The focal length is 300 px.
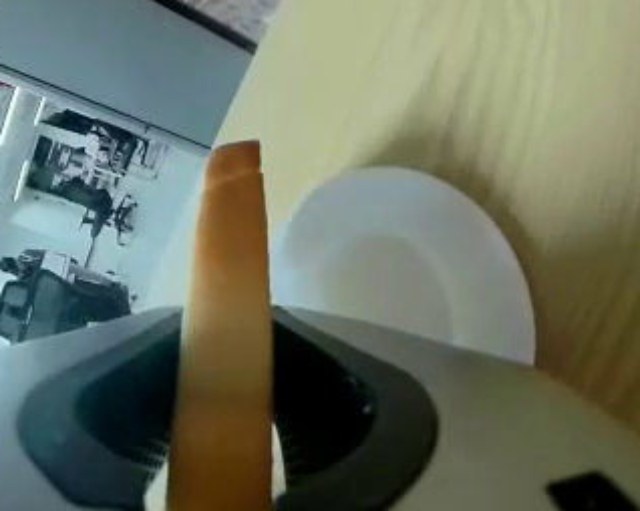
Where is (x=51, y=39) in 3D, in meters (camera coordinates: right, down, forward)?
(-1.004, -0.788, 0.659)

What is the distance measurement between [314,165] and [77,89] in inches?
49.73

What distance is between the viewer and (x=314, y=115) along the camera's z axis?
0.692 ft

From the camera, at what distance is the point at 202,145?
1.27 meters

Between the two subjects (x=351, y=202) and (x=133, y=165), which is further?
(x=133, y=165)

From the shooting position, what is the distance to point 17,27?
0.55 m

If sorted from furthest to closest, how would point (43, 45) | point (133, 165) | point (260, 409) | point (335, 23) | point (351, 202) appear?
point (133, 165) → point (43, 45) → point (335, 23) → point (351, 202) → point (260, 409)

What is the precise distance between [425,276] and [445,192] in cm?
3.4

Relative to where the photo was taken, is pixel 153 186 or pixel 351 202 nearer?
pixel 351 202

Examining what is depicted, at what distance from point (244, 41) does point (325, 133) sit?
4.633 ft

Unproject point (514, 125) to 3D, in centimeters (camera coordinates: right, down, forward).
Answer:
(8.4, -4.8, 11.7)

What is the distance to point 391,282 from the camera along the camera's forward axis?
0.464 feet

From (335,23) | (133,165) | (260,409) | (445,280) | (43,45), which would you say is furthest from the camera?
(133,165)

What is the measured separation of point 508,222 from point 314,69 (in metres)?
0.19

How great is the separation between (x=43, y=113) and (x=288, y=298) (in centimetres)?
482.1

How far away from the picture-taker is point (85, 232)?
3.77 metres

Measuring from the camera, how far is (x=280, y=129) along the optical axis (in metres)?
0.24

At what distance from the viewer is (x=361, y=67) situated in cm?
18.4

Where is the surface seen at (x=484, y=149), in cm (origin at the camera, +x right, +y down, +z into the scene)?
(7.2, -4.1, 12.5)

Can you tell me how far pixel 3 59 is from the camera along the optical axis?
1.890ft

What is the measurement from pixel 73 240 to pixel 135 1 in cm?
429.7

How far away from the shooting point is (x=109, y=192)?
3.61 meters

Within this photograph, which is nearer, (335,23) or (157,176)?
(335,23)
